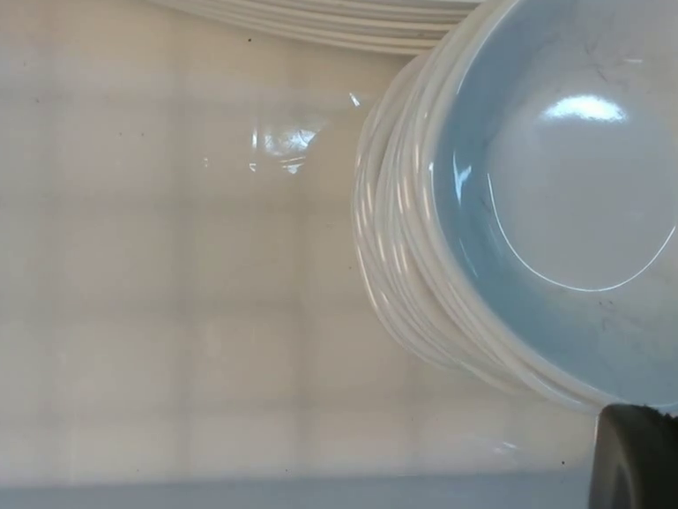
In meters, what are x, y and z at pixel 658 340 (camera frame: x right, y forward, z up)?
(0.103, 0.253, -0.028)

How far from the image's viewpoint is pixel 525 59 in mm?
244

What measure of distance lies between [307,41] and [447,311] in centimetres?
15.0

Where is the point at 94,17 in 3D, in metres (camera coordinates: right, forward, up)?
(-0.094, 0.314, 0.092)

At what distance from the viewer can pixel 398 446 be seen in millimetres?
337

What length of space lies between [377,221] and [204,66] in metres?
0.112

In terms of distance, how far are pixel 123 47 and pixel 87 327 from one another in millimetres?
110

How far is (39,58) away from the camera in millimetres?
308

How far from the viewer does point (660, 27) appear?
247 millimetres

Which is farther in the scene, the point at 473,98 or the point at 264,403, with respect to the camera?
the point at 264,403

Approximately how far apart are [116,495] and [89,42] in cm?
17.4

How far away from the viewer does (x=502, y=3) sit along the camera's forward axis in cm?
23.6

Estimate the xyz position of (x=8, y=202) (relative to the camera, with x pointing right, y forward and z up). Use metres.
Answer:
(-0.123, 0.303, 0.019)

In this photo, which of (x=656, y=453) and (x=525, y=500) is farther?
(x=525, y=500)

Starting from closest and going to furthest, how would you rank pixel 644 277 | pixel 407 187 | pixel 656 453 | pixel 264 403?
pixel 656 453 → pixel 407 187 → pixel 644 277 → pixel 264 403

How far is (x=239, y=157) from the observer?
12.80 inches

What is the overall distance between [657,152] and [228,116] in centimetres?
16.4

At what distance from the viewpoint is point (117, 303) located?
311 mm

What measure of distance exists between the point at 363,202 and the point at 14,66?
0.474ft

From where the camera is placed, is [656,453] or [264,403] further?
[264,403]

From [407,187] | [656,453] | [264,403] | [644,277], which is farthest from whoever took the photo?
[264,403]

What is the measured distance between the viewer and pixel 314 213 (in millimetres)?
332

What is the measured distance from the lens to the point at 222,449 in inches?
12.53
